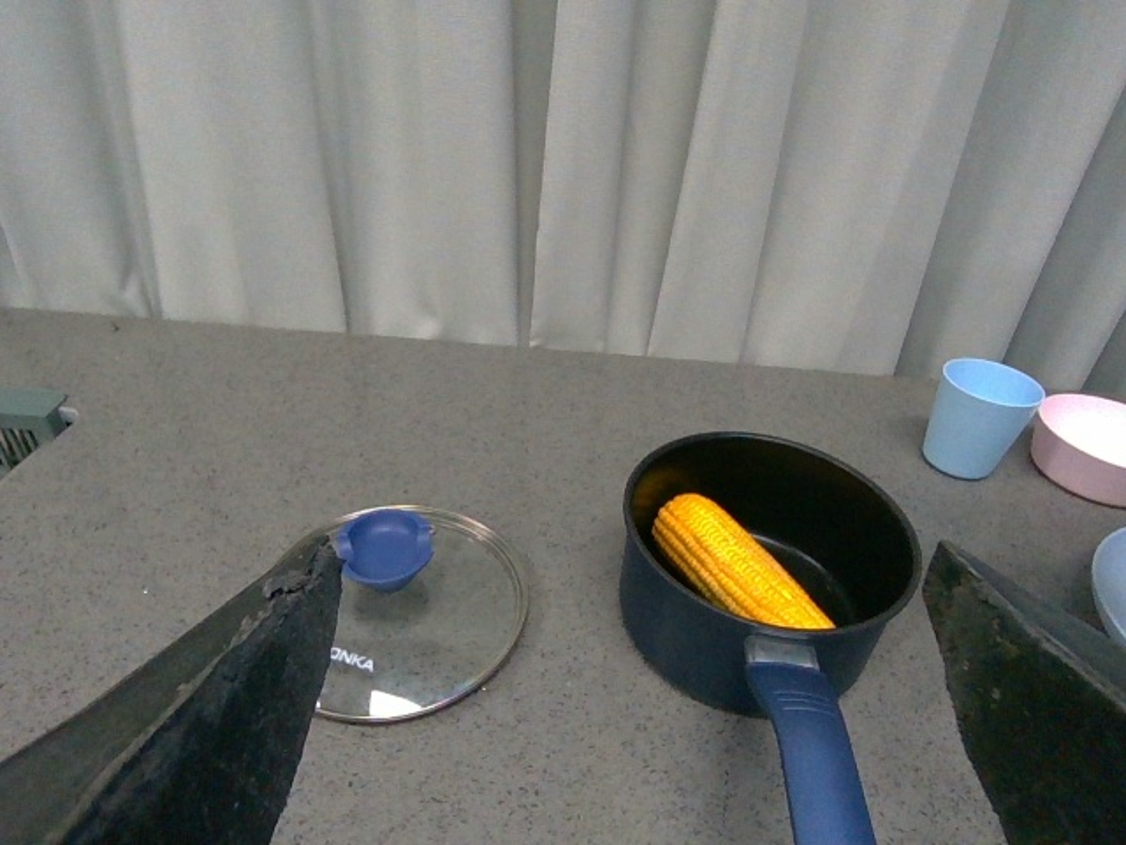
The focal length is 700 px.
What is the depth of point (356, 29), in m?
0.59
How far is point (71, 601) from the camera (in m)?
0.43
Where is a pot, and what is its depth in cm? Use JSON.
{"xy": [834, 529], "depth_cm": 45.7}
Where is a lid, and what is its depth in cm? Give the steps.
Pixel: (419, 641)
Edge pixels: (397, 505), (432, 712)
Apparent size = sqrt((432 - 397)^2 + (712 - 505)^2) = 210 px
Real size: about 12.2 cm
Depth = focal length * real size / apparent size = 700 * 12.2 / 210 = 40.7 cm
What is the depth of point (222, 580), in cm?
44.8
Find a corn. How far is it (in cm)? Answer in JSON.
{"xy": [709, 546], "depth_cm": 41.8}
